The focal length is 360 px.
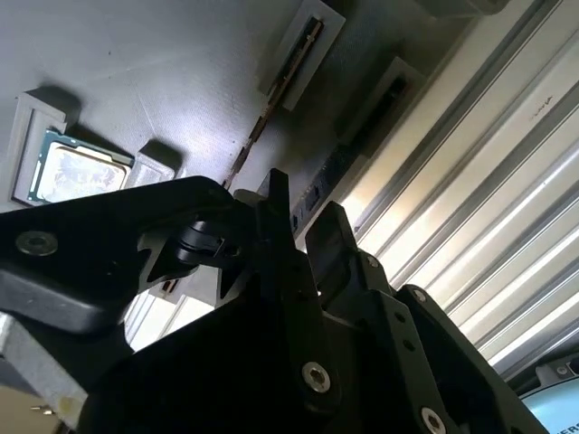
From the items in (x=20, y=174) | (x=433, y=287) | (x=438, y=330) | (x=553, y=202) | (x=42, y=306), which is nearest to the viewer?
(x=42, y=306)

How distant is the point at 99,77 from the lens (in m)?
0.145

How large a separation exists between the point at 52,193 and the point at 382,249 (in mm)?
163

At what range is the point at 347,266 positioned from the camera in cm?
11.4

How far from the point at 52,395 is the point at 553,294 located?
0.821ft

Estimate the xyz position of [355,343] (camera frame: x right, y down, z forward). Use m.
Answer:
(0.015, 0.030, 0.083)

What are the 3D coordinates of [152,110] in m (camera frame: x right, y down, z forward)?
(-0.058, -0.045, 0.152)

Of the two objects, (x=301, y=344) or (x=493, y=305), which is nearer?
(x=301, y=344)

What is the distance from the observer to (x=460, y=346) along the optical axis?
0.092 metres

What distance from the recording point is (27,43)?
139 millimetres

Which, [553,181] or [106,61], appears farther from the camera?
[553,181]

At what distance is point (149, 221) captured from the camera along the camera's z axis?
0.288 ft

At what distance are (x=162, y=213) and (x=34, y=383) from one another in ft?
0.144

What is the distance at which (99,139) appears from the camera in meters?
0.158

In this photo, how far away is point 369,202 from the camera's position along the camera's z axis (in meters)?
0.182

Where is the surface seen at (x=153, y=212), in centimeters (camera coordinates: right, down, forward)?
(-3.5, -0.1, 9.1)

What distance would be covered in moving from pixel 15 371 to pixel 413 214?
169mm

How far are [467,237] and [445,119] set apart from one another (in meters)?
0.068

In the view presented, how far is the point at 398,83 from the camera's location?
0.126 meters

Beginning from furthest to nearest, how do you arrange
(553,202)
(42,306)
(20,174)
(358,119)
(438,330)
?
(553,202)
(20,174)
(358,119)
(438,330)
(42,306)

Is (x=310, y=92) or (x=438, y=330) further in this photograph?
(x=310, y=92)

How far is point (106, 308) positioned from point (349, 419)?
48mm

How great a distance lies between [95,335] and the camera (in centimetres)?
6.7
